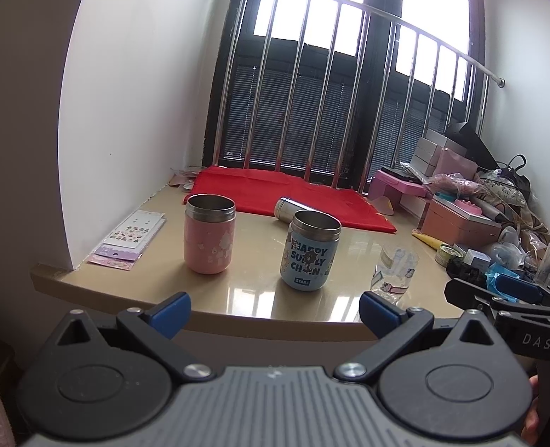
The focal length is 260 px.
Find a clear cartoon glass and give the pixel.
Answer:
(396,271)

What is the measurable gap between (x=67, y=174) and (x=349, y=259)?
560 millimetres

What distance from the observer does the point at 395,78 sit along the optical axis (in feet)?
3.317

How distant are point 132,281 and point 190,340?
0.423 ft

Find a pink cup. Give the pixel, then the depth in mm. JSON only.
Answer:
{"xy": [208, 234], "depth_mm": 385}

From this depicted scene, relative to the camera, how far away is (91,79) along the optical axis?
0.975 feet

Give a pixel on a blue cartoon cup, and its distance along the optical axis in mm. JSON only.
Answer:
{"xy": [310, 250], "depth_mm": 384}

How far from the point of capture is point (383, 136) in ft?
3.755

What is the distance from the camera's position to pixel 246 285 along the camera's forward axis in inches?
16.34

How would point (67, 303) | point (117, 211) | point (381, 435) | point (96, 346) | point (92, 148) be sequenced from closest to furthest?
point (381, 435)
point (96, 346)
point (67, 303)
point (92, 148)
point (117, 211)

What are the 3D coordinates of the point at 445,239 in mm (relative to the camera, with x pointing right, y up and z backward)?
(524, -48, -690)

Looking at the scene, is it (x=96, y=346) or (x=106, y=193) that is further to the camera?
(x=106, y=193)

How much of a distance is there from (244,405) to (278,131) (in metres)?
1.129

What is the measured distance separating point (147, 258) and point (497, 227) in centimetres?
100.4

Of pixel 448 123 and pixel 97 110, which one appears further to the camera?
pixel 448 123

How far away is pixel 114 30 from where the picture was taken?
300 mm

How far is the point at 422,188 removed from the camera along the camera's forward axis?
0.904 metres

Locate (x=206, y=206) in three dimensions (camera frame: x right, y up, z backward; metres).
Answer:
(-0.114, 0.029, -0.430)

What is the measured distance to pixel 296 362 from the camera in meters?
0.371

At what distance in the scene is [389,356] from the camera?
0.064 metres

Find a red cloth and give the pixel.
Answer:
(294, 196)
